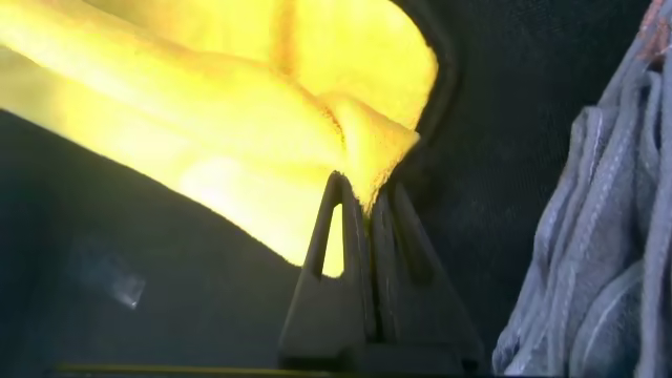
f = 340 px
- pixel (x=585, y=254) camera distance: 0.13 metres
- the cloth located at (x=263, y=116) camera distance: 0.16 metres
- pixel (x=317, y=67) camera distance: 0.18 metres
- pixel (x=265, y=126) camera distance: 0.16 metres
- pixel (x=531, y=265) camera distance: 0.17 metres
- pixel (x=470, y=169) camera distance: 0.17 metres
